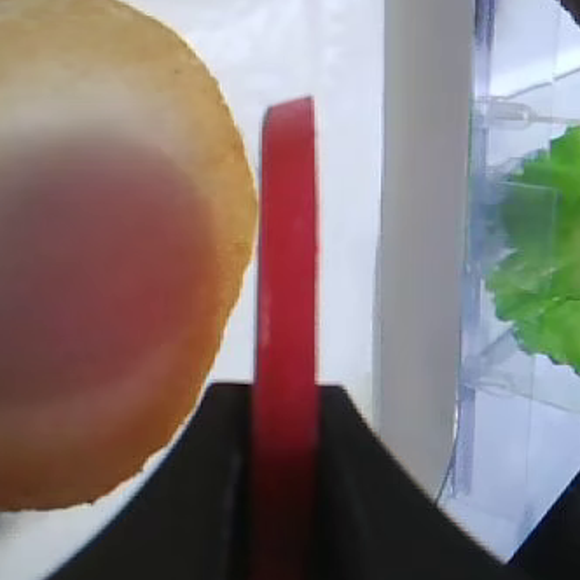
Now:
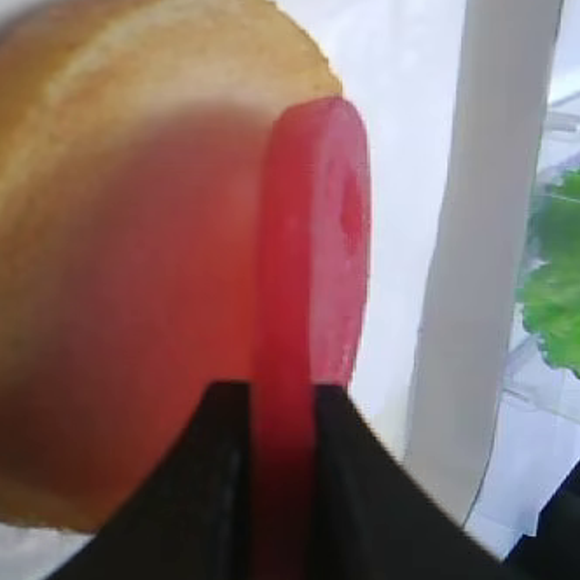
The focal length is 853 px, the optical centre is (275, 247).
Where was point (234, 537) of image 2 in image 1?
on the gripper
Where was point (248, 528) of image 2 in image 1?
on the gripper
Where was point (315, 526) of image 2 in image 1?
on the gripper
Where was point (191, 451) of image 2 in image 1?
on the gripper
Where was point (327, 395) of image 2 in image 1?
on the gripper
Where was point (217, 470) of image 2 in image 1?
on the gripper
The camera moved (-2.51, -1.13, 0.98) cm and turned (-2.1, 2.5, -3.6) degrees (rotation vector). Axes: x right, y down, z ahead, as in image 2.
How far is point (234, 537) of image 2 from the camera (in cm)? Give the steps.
Match in image 1: it moves with the camera, so can't triangulate
Depth ≈ 8.9 cm
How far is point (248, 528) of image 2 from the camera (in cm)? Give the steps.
Match in image 1: it moves with the camera, so can't triangulate
Depth ≈ 9.9 cm
